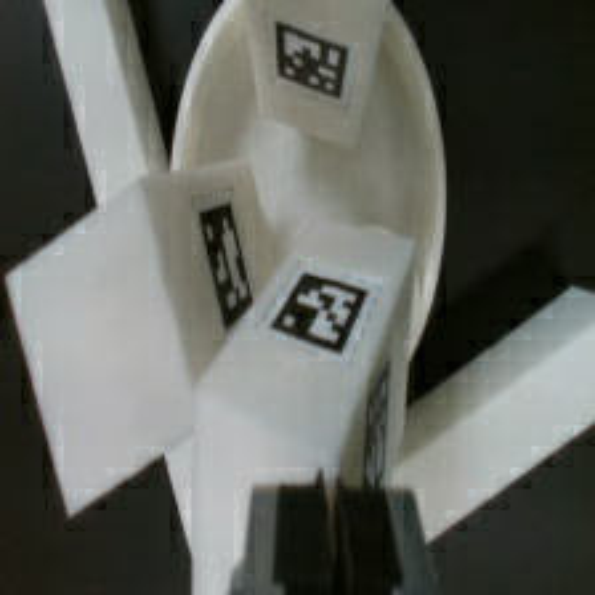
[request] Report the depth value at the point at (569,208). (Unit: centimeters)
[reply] 18.2 cm
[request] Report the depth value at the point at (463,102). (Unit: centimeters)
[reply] 18.0 cm
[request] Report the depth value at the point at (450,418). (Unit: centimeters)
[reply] 16.3 cm
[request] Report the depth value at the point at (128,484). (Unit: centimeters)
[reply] 19.3 cm
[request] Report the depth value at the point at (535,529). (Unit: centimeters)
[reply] 19.2 cm
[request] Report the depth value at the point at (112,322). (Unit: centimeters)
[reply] 9.9 cm
